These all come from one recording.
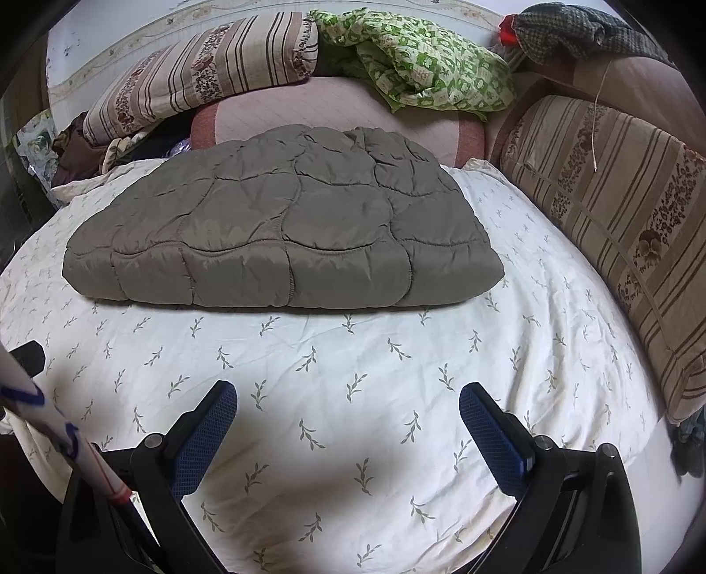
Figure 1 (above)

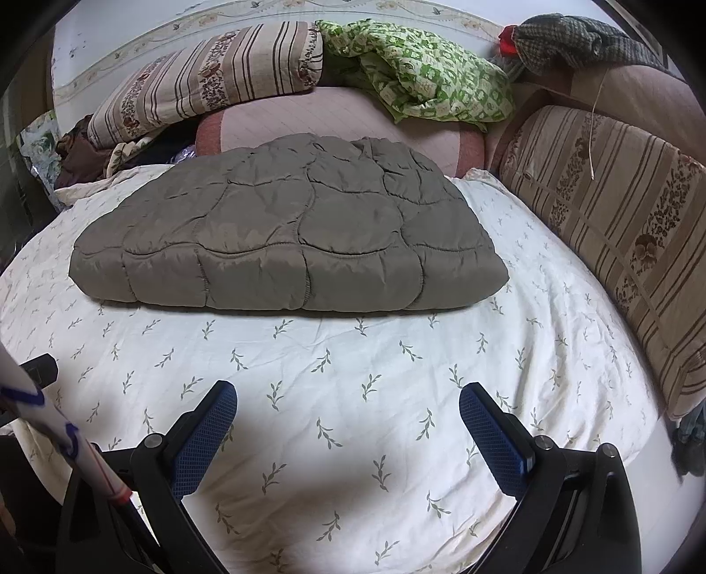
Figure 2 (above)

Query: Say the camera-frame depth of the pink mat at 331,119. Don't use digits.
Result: Fifty-six centimetres.
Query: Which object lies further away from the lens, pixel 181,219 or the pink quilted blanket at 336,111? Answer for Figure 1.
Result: The pink quilted blanket at 336,111.
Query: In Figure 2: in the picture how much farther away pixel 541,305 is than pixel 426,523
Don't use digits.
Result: Fifteen centimetres.
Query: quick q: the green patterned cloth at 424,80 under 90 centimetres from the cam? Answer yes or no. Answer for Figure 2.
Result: Yes.
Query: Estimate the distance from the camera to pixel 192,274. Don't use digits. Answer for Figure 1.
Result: Twenty-two centimetres.
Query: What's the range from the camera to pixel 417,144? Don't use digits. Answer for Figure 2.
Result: Sixty centimetres.
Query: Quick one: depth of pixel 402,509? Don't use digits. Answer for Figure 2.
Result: Sixteen centimetres.
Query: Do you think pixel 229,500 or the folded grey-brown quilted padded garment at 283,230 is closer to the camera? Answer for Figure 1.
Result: Pixel 229,500.
